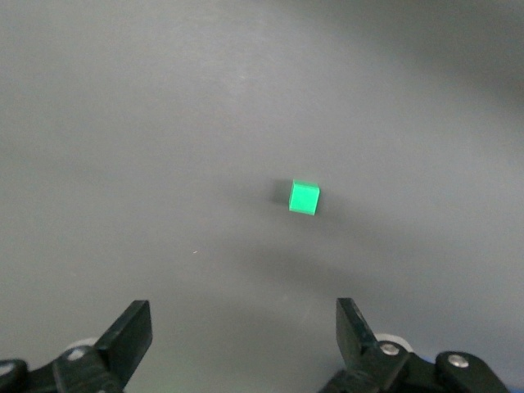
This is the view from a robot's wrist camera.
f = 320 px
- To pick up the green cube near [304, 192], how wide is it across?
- 1.5 in
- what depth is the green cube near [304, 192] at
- 17.5 in
